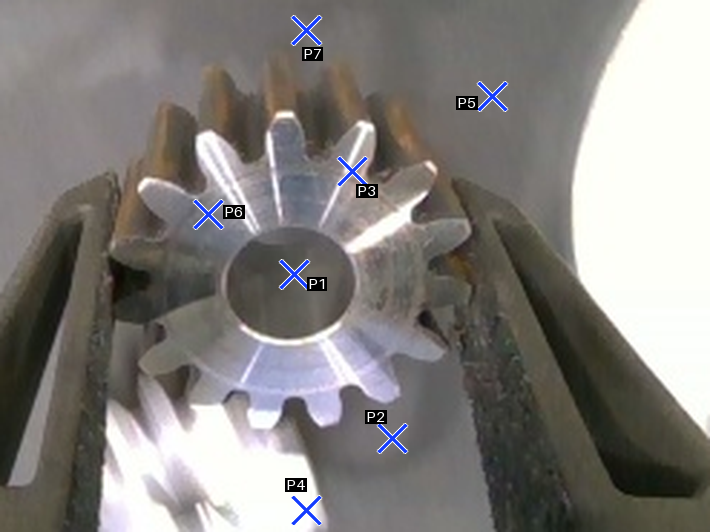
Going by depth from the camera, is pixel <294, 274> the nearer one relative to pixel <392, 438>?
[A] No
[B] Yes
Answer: [B] Yes
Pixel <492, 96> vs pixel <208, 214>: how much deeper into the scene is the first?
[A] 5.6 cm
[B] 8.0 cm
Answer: [B] 8.0 cm
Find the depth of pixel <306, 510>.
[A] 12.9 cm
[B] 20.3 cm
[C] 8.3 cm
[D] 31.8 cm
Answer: [B] 20.3 cm
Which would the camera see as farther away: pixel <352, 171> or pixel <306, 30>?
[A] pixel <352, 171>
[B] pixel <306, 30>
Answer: [B] pixel <306, 30>
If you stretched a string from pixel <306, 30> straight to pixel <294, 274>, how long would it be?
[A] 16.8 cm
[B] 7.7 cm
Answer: [B] 7.7 cm
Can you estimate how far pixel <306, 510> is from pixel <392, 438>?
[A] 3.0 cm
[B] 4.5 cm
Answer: [A] 3.0 cm
